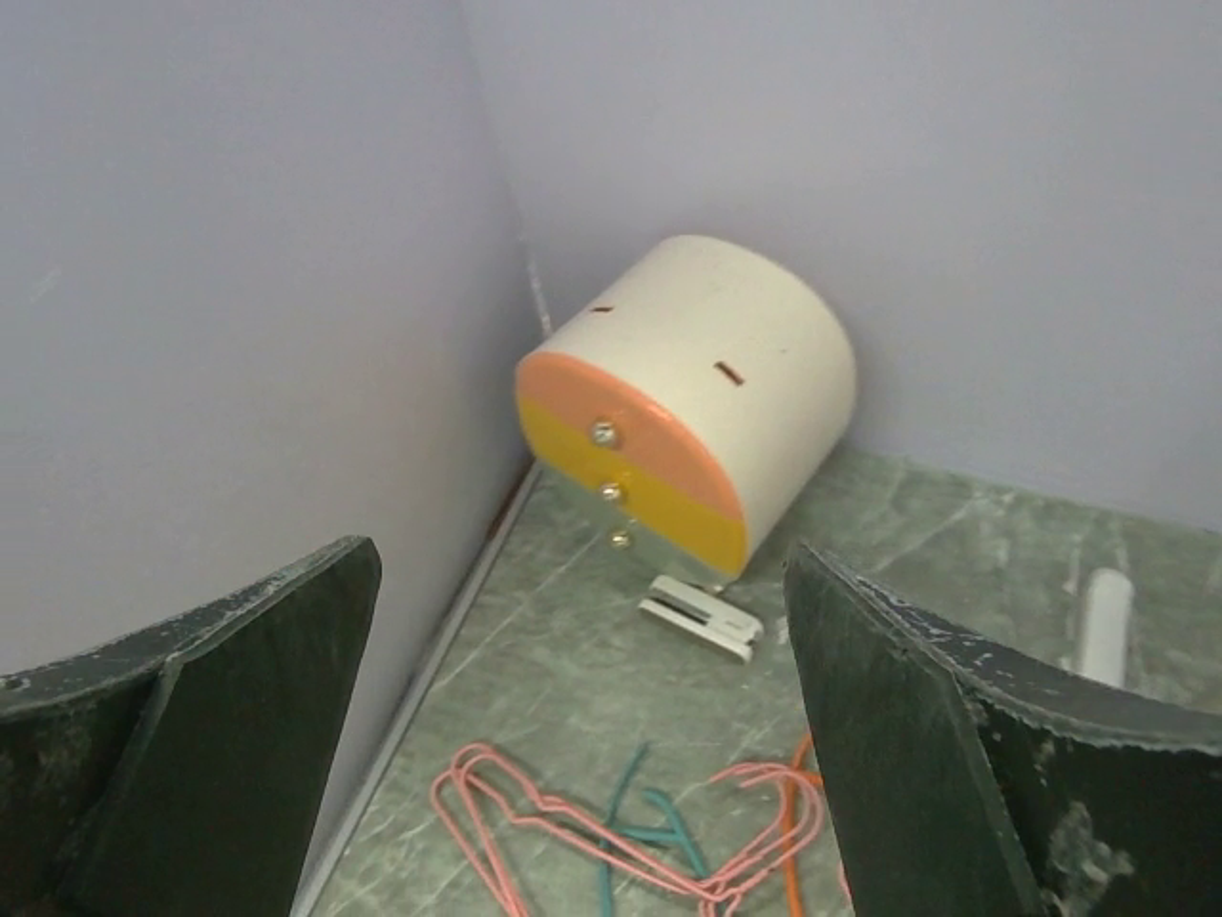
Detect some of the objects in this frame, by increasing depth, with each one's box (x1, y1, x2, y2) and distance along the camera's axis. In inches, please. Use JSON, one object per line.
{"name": "white cylindrical container", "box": [516, 235, 855, 585], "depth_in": 19.7}
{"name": "pink cord", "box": [432, 743, 825, 917], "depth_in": 21.8}
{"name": "teal cord", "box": [642, 789, 710, 879], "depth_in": 22.5}
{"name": "teal cord", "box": [607, 823, 676, 846], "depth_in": 22.6}
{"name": "white cylindrical stick", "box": [1073, 569, 1134, 688], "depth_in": 24.2}
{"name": "white plastic clip", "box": [640, 575, 764, 663], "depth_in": 25.5}

